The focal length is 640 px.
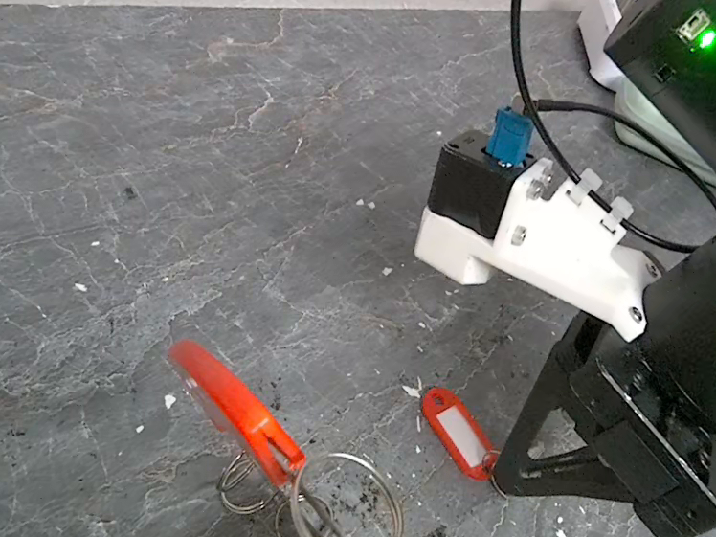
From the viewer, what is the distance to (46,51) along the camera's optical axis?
0.416 metres

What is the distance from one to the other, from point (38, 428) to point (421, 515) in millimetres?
157

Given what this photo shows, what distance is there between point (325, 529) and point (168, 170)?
0.690 ft

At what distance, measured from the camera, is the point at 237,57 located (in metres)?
0.468

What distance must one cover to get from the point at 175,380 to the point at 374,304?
109 mm

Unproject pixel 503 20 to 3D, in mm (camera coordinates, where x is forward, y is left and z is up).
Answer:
(646, -151, 234)

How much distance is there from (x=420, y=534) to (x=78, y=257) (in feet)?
0.654

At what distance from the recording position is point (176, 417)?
0.280 m

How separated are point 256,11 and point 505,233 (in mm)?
364

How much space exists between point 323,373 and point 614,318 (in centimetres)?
14.6

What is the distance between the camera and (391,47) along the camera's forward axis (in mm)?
544

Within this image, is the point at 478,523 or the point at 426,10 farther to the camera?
the point at 426,10

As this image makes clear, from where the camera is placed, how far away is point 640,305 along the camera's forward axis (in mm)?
218

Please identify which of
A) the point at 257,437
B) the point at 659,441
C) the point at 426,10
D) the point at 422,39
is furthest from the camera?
the point at 426,10

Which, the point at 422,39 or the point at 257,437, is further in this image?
the point at 422,39

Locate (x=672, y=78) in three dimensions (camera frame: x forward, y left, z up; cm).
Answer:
(16.8, -8.6, 4.9)

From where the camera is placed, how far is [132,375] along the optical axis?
289 millimetres

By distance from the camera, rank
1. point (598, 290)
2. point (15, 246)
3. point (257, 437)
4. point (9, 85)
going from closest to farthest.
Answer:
point (598, 290) → point (257, 437) → point (15, 246) → point (9, 85)

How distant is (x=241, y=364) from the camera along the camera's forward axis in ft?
1.001

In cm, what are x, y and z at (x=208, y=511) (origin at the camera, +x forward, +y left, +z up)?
(25.7, 5.7, -8.9)

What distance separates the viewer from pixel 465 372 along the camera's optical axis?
1.096ft

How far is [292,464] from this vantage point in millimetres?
268

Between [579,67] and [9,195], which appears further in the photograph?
[579,67]
